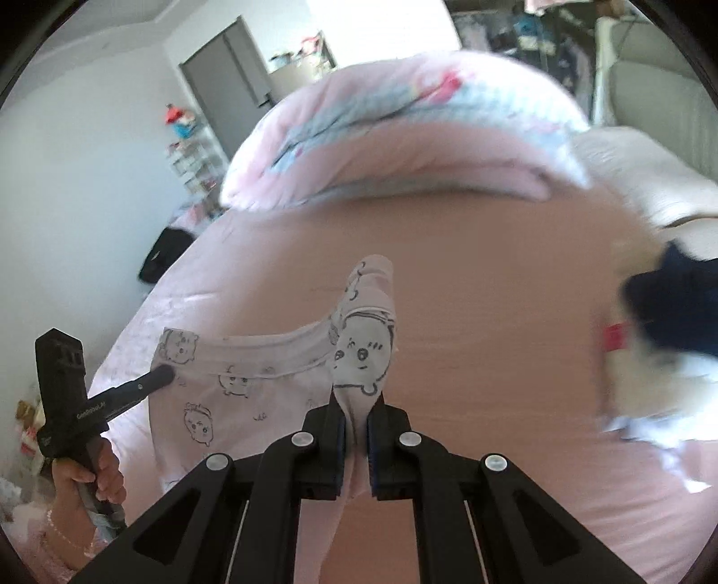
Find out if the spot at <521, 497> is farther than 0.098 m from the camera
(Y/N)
N
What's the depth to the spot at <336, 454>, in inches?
2.9 in
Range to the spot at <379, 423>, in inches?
3.4 in
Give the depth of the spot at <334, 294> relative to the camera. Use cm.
42.0 cm
